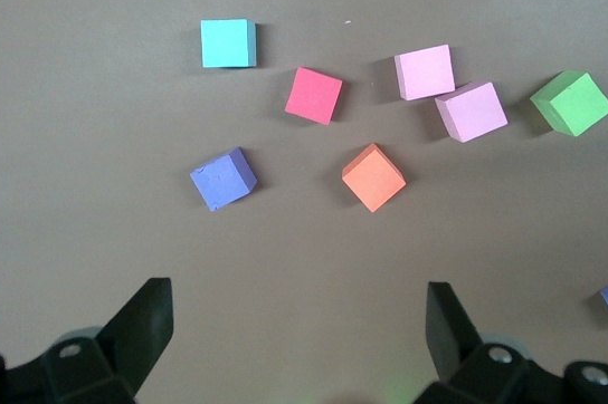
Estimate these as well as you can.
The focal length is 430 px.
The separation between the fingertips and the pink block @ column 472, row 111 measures 44.7 centimeters.
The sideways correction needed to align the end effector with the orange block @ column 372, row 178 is 6.9 centimeters to the right.
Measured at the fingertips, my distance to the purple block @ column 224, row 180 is 43.5 centimeters.
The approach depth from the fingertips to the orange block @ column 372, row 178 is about 40.8 centimeters.
